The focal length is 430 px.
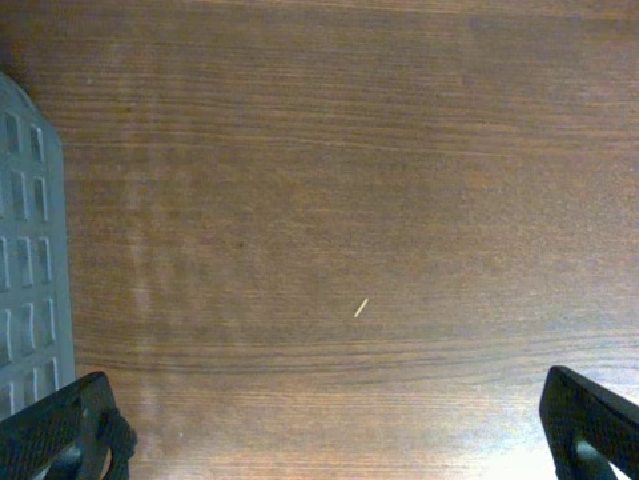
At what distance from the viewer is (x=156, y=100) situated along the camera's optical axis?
0.320 meters

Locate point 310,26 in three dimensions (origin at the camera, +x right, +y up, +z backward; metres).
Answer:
(-0.006, 0.159, -0.320)

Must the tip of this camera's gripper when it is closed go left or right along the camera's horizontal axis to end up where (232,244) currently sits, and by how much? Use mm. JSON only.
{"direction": "left", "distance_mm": 65}

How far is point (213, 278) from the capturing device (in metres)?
0.318

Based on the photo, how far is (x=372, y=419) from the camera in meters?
0.316

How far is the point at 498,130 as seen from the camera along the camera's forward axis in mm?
319

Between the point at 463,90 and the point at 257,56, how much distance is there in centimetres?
15.5

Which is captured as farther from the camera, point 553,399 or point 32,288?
point 32,288

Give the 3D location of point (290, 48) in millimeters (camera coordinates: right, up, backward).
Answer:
(-21, 141, -320)

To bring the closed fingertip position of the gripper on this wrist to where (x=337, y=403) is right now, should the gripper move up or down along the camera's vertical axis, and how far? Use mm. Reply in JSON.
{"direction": "down", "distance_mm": 86}

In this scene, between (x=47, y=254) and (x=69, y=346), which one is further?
(x=69, y=346)

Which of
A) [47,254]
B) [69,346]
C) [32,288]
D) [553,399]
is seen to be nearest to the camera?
[553,399]

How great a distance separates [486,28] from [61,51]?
31.5cm

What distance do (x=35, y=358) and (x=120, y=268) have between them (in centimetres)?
7.8

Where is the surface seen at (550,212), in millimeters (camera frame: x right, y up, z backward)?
(174, 20, -318)

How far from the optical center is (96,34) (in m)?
0.320

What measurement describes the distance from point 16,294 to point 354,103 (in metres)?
0.249

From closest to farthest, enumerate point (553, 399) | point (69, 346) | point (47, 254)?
point (553, 399)
point (47, 254)
point (69, 346)

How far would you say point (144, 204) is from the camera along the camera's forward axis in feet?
1.046

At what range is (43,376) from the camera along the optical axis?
274 millimetres

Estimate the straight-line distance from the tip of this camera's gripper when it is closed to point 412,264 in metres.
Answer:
0.233

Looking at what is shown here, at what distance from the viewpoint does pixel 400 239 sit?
0.318 meters

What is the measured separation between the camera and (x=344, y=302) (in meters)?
0.318

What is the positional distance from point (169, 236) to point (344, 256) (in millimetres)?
128

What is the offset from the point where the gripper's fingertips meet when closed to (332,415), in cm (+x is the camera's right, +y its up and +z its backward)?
(0.7, -9.5, -22.1)

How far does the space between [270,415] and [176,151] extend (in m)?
0.205

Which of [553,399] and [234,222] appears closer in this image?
[553,399]
